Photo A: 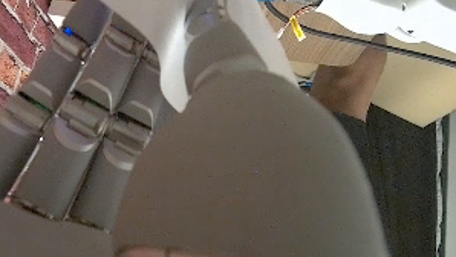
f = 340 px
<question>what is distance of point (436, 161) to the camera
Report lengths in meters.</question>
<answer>2.11 m</answer>
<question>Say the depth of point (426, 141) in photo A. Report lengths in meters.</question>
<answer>2.14 m</answer>
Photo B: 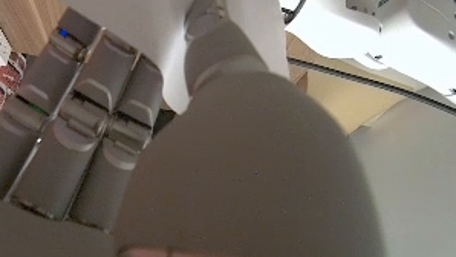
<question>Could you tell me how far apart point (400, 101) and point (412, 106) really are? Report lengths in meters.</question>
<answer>0.07 m</answer>
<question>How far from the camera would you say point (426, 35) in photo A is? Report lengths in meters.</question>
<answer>0.51 m</answer>
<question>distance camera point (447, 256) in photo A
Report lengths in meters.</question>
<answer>1.95 m</answer>
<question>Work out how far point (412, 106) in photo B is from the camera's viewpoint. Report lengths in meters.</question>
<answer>1.83 m</answer>
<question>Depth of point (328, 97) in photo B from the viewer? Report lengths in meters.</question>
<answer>1.79 m</answer>
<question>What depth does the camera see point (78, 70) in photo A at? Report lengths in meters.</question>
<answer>0.10 m</answer>
